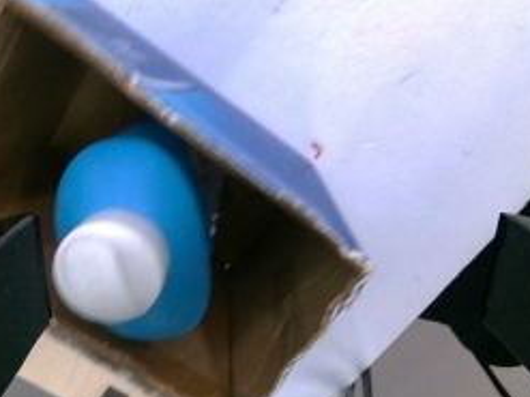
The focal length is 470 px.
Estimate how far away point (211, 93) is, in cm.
29.1
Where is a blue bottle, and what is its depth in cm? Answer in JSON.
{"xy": [134, 245], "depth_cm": 13.3}
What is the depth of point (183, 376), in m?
0.206
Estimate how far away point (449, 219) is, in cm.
33.3
